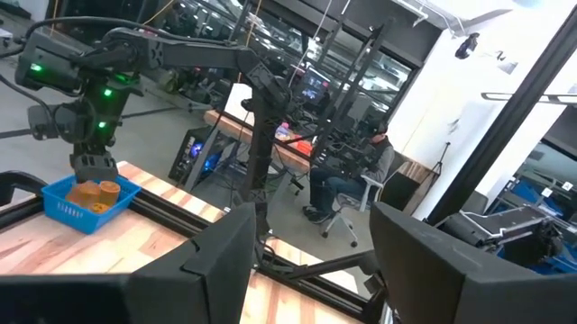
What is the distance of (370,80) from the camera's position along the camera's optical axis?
4.559 meters

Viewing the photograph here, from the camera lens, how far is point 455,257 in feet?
0.213

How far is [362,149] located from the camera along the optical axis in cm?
208.2

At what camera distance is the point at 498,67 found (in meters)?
3.739

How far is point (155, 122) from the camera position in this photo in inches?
144.83

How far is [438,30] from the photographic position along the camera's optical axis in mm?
4231

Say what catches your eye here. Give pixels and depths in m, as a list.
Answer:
- seated person (382, 160): 2.717 m

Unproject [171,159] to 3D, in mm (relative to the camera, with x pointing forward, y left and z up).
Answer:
(2975, 1209, 52)

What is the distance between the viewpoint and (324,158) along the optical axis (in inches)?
86.86

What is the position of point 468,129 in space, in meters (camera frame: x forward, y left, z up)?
(3.895, -2.393, 0.480)

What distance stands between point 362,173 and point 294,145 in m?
0.978

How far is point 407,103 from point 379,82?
568 millimetres

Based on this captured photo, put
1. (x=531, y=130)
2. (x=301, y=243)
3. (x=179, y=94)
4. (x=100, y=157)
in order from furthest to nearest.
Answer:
1. (x=179, y=94)
2. (x=531, y=130)
3. (x=301, y=243)
4. (x=100, y=157)

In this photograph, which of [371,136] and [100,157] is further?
[371,136]

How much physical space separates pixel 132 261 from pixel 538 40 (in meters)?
4.482

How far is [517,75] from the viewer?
356.2cm

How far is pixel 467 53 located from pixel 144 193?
4.443m

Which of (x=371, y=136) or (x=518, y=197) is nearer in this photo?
(x=371, y=136)
